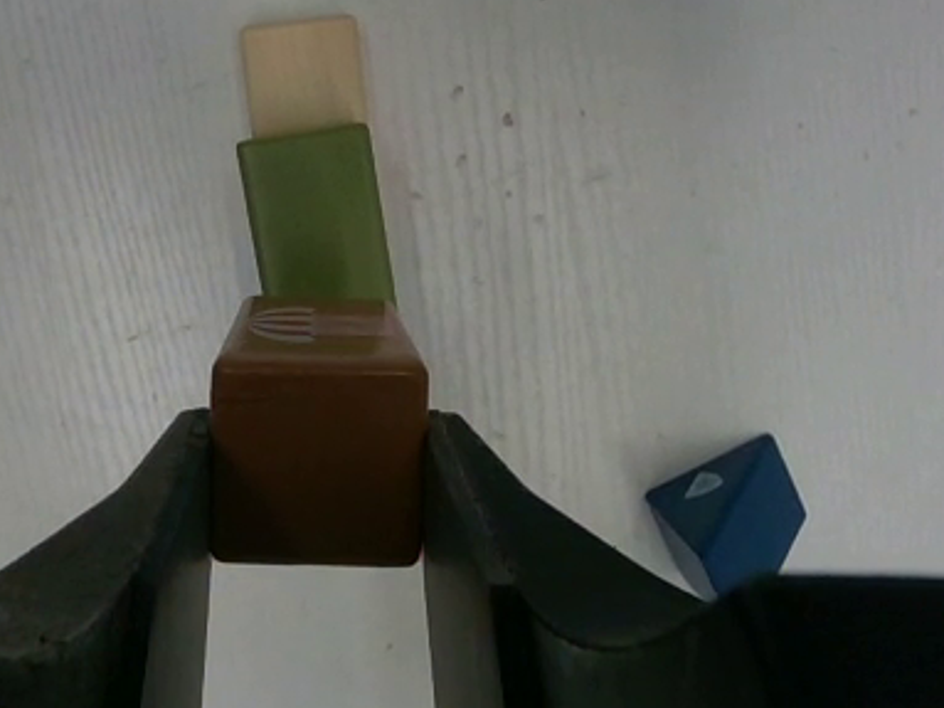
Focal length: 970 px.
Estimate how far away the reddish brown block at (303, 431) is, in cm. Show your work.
Actual size ~ 2.9 cm
Edge pixels: (213, 431), (425, 431)
Apparent size = 425 - 213 = 212 px
Distance = focal length * actual size / apparent size = 970 * 2.9 / 212 = 13.3 cm
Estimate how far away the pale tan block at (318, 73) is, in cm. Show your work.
Actual size ~ 2.9 cm
Edge pixels: (248, 82), (363, 69)
Apparent size = sqrt((363 - 248)**2 + (82 - 69)**2) = 116 px
Distance = focal length * actual size / apparent size = 970 * 2.9 / 116 = 24.2 cm
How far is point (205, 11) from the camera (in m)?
0.249
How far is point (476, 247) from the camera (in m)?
0.263
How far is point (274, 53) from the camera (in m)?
0.240
